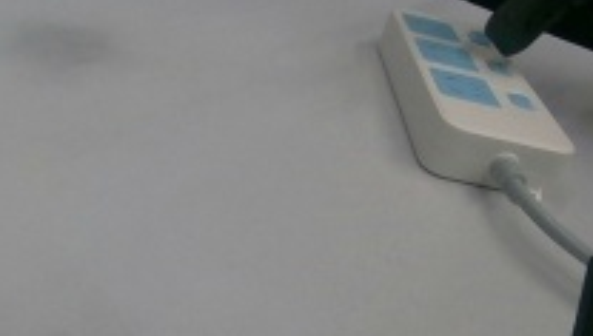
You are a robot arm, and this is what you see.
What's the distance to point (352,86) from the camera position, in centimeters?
Around 38.9 cm.
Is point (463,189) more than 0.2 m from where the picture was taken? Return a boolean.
True
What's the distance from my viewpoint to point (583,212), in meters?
Around 0.337 m.
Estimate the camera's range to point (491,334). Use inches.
Around 9.4 in.
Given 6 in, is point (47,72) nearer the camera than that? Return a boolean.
False
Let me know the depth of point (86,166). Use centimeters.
Around 25.4 cm.
